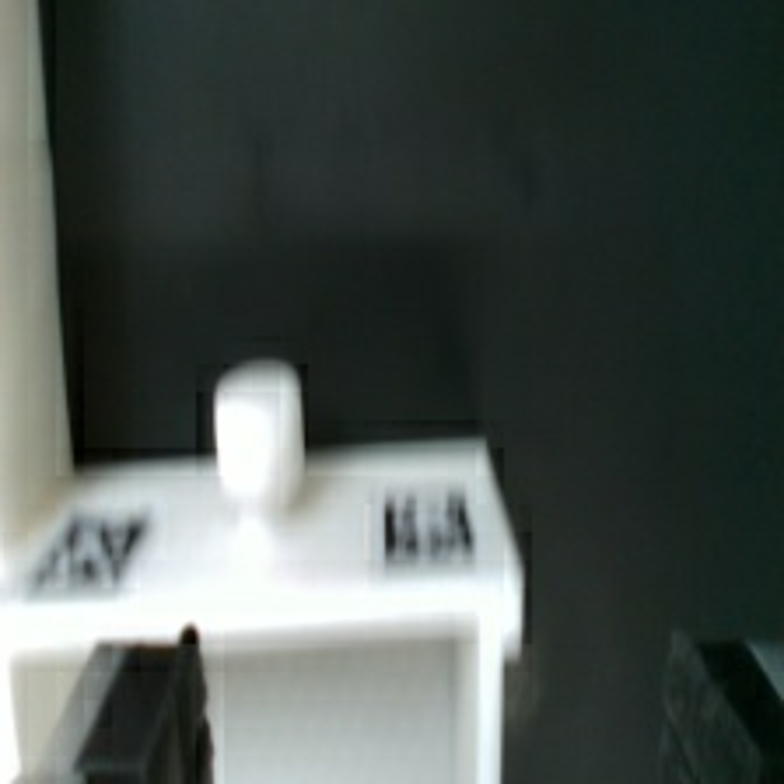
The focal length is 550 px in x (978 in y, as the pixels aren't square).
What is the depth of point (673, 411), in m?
0.153
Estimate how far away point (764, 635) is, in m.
0.166
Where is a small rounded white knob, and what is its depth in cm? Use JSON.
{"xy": [257, 439], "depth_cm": 11.7}
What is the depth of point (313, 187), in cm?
13.9
